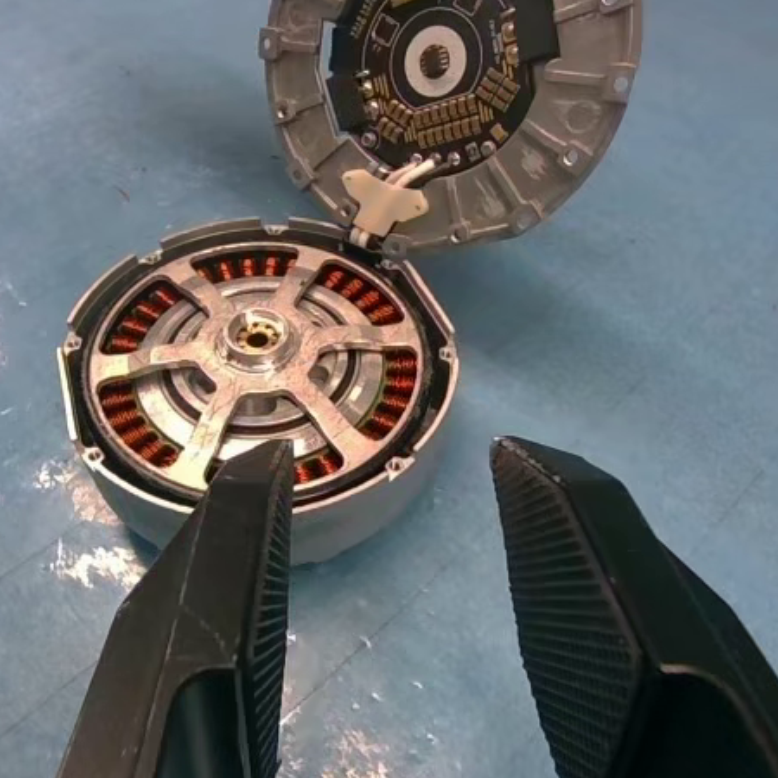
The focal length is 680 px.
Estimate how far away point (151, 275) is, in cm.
18.0
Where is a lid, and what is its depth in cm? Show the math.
Position in the image: (445, 102)
Endpoints: (272, 112), (623, 112)
Size in the image = 623 - 272 = 351 px
Physical size ≈ 9.0 cm
Distance from the camera = focal length × physical size / size in the image = 680 × 9.0 / 351 = 17.4 cm
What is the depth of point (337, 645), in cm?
15.6
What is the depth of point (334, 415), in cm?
15.7
